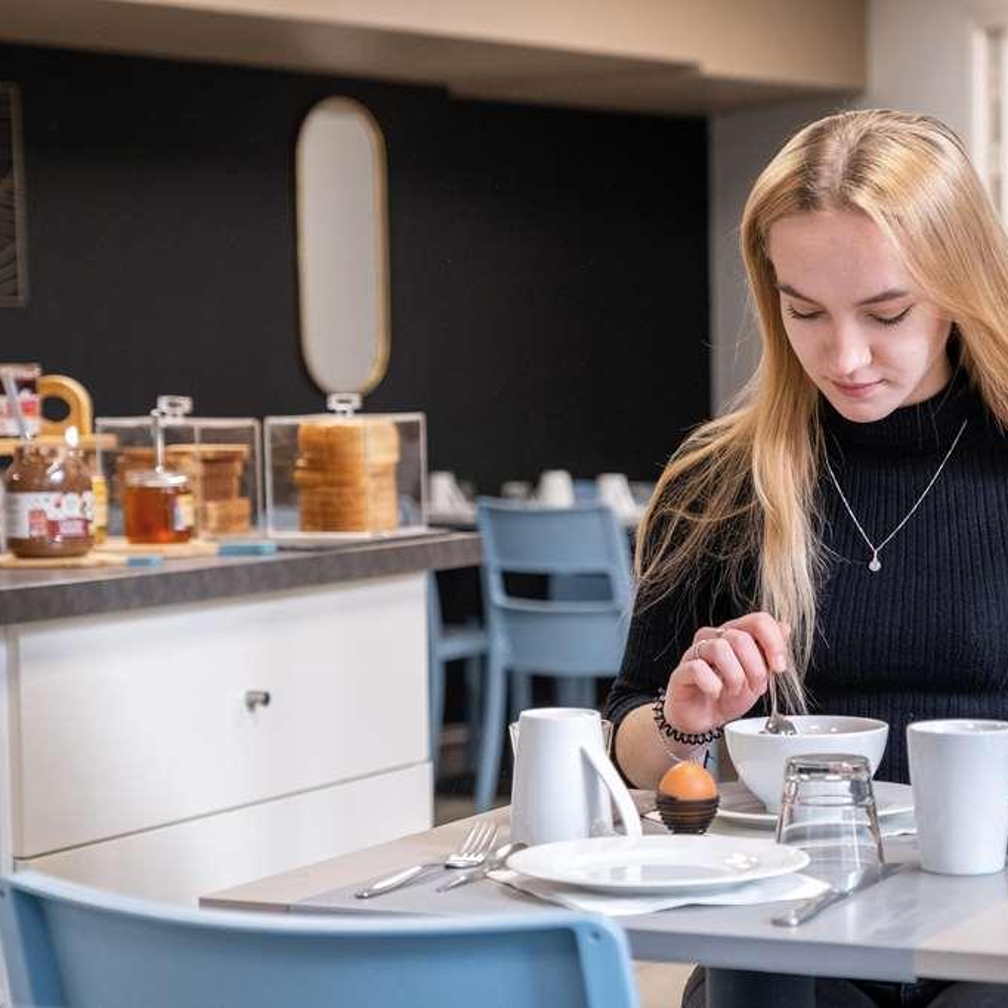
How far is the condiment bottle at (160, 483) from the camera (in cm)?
311.3
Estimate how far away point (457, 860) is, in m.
1.46
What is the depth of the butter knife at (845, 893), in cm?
132.1
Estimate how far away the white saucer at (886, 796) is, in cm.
161.3
